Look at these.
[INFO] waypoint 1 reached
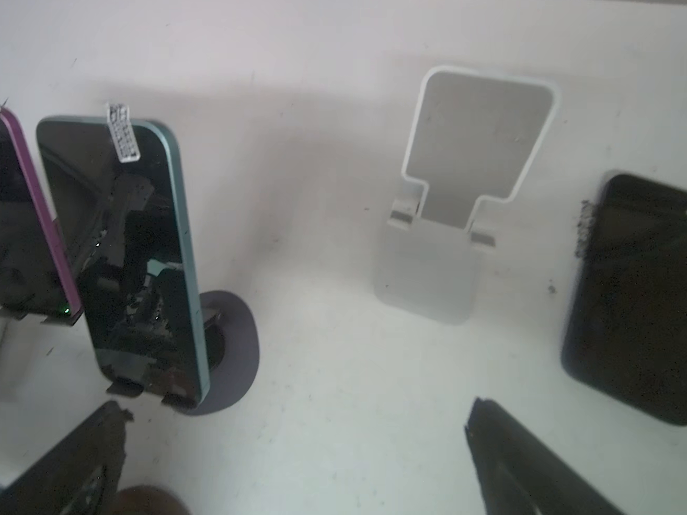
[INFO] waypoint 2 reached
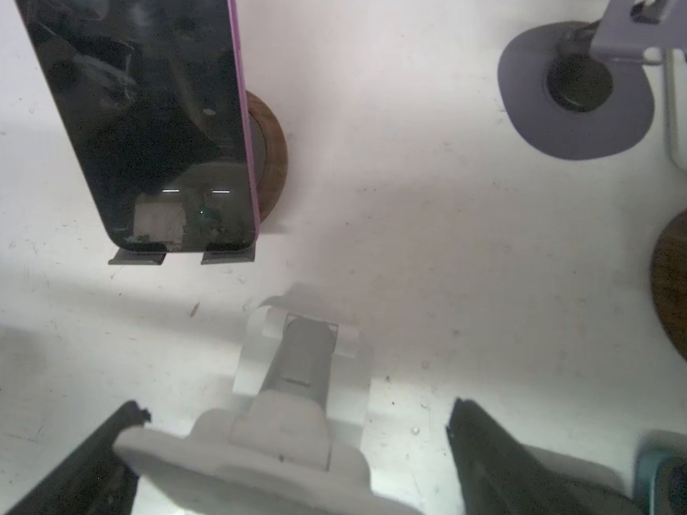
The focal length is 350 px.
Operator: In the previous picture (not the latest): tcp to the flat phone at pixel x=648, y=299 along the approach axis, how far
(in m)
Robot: 0.126
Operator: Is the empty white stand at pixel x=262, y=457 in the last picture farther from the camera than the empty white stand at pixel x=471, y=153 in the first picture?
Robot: No
